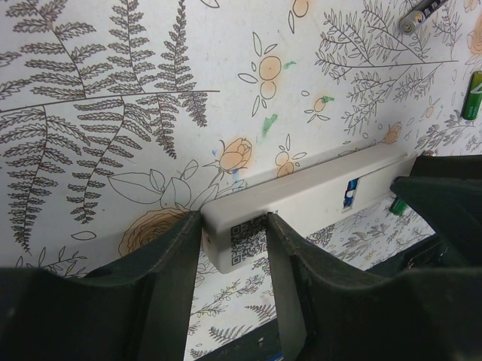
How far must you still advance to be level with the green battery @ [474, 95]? 14.1 cm
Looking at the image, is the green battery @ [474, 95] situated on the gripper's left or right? right
